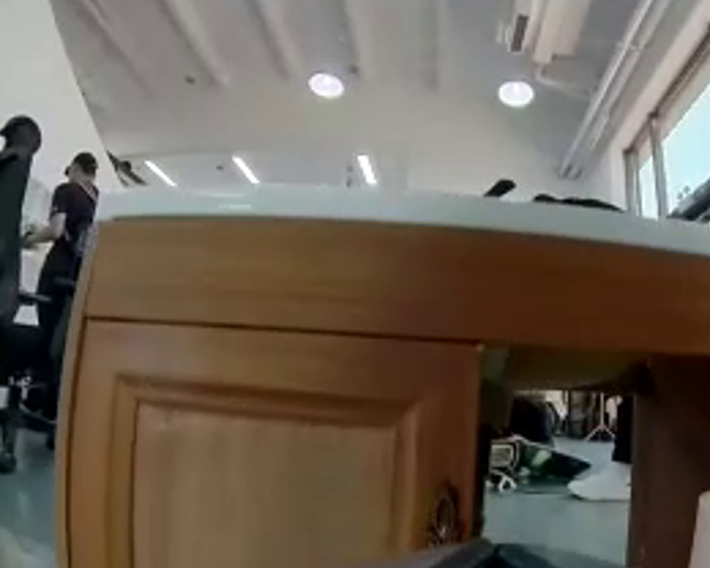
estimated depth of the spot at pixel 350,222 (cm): 26.1
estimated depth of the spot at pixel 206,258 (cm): 27.5
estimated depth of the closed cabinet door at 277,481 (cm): 22.7
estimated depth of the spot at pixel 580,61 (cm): 497.3
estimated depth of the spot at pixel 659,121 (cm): 436.7
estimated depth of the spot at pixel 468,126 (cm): 682.1
